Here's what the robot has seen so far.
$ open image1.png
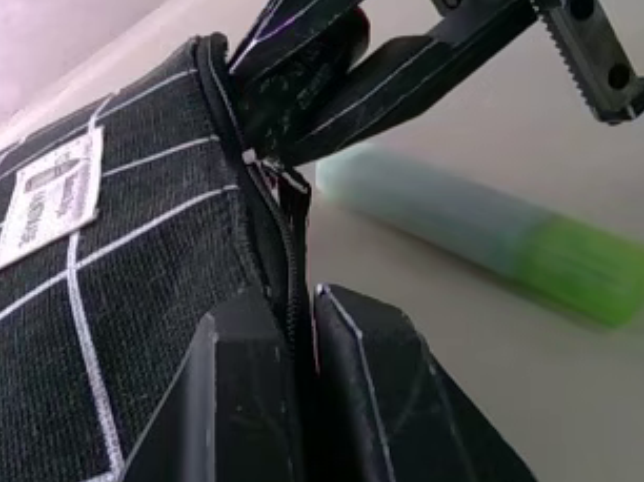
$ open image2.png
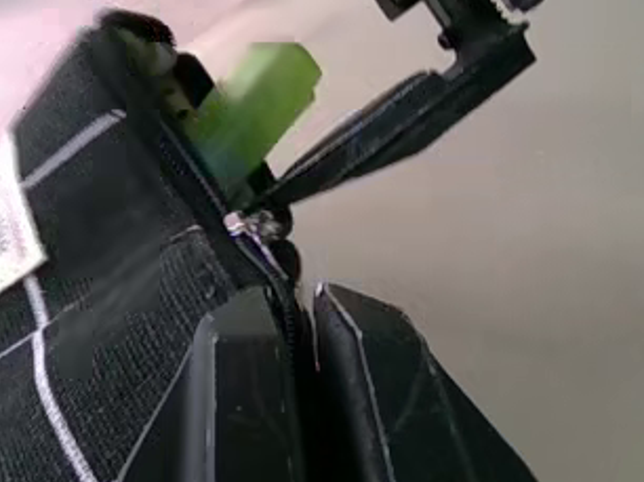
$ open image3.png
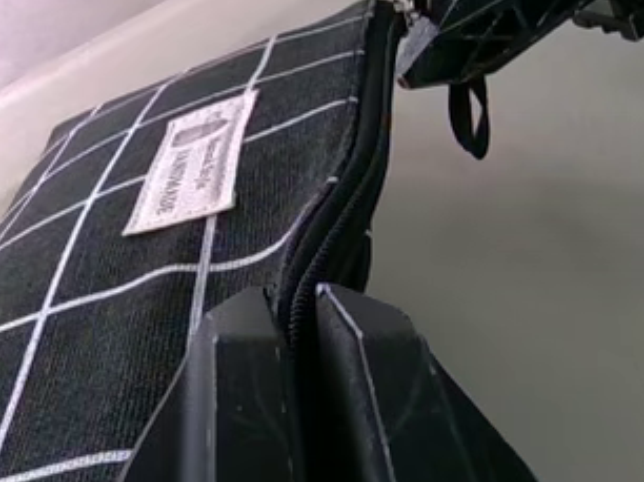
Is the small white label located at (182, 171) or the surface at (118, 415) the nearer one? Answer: The surface at (118, 415) sits closer.
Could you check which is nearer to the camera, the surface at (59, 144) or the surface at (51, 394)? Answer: the surface at (51, 394)
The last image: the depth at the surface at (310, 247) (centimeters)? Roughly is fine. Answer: About 13 cm.
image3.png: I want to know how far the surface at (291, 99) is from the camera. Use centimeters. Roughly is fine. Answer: Around 19 cm.
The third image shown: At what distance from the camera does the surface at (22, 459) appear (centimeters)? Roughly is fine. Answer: It's 13 cm away.
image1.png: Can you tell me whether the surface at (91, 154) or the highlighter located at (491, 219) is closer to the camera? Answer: That would be the surface at (91, 154).
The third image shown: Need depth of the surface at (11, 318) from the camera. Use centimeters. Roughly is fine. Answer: The surface at (11, 318) sits about 16 cm away.
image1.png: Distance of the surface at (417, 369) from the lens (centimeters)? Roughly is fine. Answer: About 8 cm.
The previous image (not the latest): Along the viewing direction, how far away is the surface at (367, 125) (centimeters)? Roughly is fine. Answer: The depth is 21 cm.
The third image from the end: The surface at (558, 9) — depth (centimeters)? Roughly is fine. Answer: 18 cm from the camera.
